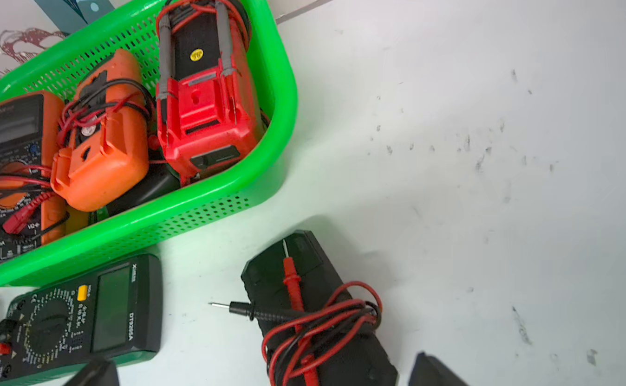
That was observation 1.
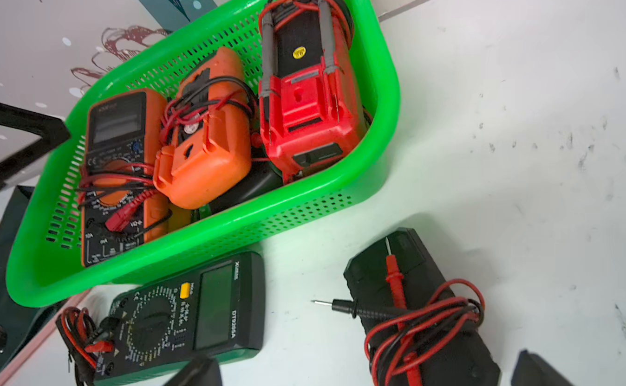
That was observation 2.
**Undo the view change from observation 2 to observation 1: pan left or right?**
Left

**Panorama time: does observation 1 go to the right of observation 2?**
Yes

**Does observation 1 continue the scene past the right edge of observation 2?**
Yes

